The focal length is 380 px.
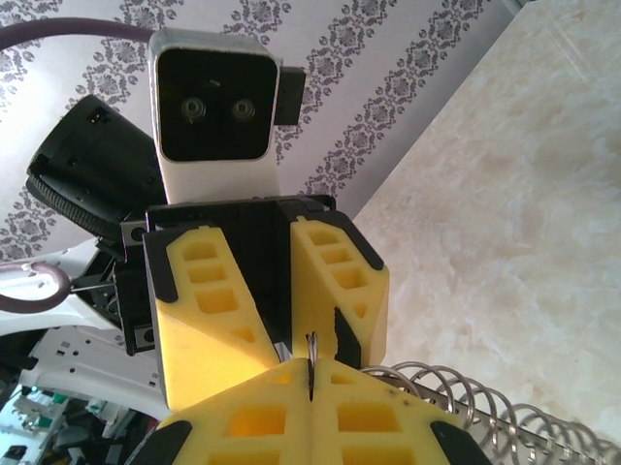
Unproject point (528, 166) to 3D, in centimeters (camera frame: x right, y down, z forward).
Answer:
(25.5, -8.3, 44.4)

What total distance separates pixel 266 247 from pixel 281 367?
0.291 feet

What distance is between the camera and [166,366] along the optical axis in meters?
0.10

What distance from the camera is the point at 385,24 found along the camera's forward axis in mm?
651

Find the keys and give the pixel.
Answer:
(311,351)

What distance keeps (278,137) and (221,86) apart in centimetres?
57.4

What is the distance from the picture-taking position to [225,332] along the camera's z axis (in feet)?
0.32

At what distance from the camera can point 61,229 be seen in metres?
0.69

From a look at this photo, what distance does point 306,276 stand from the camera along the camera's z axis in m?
0.14

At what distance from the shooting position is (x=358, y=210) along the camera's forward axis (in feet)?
2.57

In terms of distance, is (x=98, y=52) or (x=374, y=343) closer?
(x=374, y=343)

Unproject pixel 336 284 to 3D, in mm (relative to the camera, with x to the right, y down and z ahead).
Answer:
(8, 15, 122)

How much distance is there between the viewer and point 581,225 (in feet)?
1.16

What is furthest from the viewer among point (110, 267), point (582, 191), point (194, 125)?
point (582, 191)

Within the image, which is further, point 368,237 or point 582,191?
point 368,237

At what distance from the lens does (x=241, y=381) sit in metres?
0.10

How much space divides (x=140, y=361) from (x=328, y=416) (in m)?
0.46

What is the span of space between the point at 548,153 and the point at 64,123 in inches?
18.15
